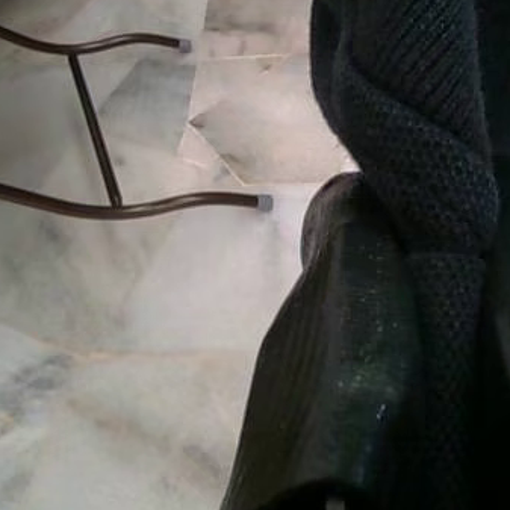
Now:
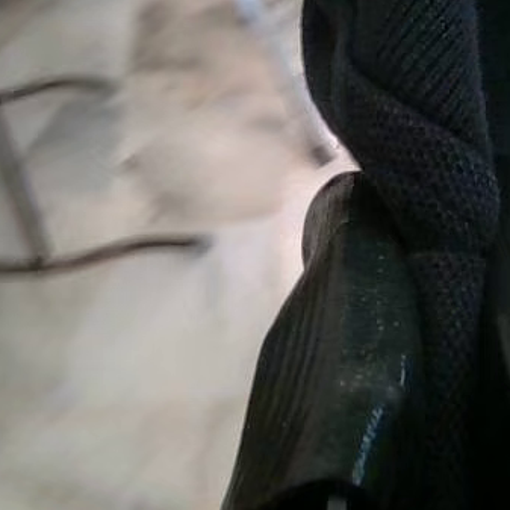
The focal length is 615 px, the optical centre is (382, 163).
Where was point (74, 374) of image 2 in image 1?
[139, 316]
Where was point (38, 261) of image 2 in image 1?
[112, 208]
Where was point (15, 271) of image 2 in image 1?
[91, 215]
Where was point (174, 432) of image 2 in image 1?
[229, 380]
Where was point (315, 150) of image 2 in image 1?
hidden
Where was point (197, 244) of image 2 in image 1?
[261, 203]
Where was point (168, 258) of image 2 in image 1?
[232, 213]
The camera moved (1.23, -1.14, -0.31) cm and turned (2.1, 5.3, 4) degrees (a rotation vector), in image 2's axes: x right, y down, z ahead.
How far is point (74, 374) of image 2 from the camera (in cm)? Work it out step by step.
Same point in image 1: (139, 316)
Lens distortion: small
Corrected for the turn = (139, 316) rotated by (-2.1, -5.3, -4) degrees = (80, 367)
Disparity in y = 367 - 374 = -7 px, too small to triangulate
Estimated depth ≈ 90.1 cm
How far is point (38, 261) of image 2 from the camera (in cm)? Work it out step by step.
Same point in image 1: (112, 208)
Lens distortion: small
Corrected for the turn = (112, 208) rotated by (-2.1, -5.3, -4) degrees = (45, 255)
Disparity in x = 45 - 38 = 7 px, too small to triangulate
Estimated depth ≈ 84.5 cm
